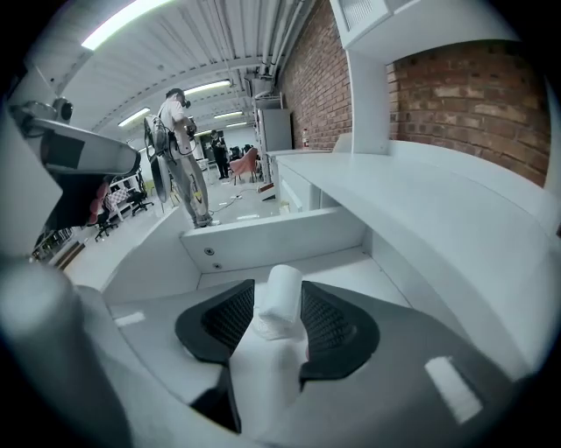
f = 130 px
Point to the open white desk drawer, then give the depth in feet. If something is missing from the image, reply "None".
(272, 236), 0.6 feet
